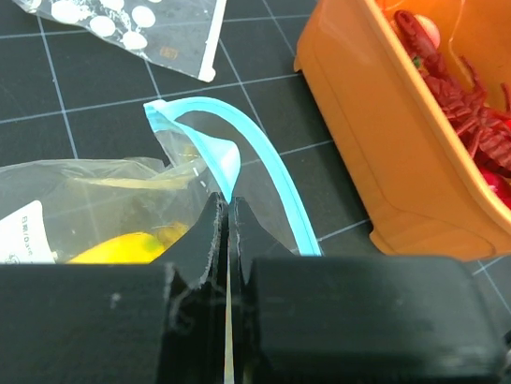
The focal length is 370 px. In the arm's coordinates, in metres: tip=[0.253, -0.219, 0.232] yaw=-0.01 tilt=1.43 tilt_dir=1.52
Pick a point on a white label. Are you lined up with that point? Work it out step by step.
White label: pixel (21, 243)
Where the gripper would land, going straight down: (228, 206)
Error right in the image ≈ -0.119 m
Error up in the image ≈ 0.038 m, ignoring height (the point only appears below the landing spot because of the viewpoint)
Image right, in the arm's axes = (cos(yaw), sin(yaw)) = (cos(-0.01), sin(-0.01)) = (1.000, -0.010)
Image up, in the arm's axes = (-sin(yaw), cos(yaw)) = (0.010, 1.000)
Move = error right · image right + error up · image up = -0.119 · (1.000, -0.010) + 0.038 · (0.010, 1.000) = (-0.119, 0.039) m
New position = tip + move = (0.253, -0.219) + (-0.119, 0.039) = (0.134, -0.180) m
Length of the move = √((-0.119)² + 0.039²) = 0.125 m
Lined up (within 0.02 m)? 0.125 ≥ 0.02, so no
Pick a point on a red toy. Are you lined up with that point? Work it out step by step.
Red toy: pixel (480, 125)
Where the gripper would land, going straight down: (228, 206)
Error right in the image ≈ 0.338 m
Error up in the image ≈ 0.193 m
Image right, in the arm's axes = (cos(yaw), sin(yaw)) = (cos(-0.01), sin(-0.01)) = (1.000, -0.010)
Image up, in the arm's axes = (-sin(yaw), cos(yaw)) = (0.010, 1.000)
Move = error right · image right + error up · image up = 0.338 · (1.000, -0.010) + 0.193 · (0.010, 1.000) = (0.340, 0.190) m
New position = tip + move = (0.253, -0.219) + (0.340, 0.190) = (0.593, -0.029) m
Length of the move = √(0.340² + 0.190²) = 0.389 m
Lined up (within 0.02 m)? 0.389 ≥ 0.02, so no
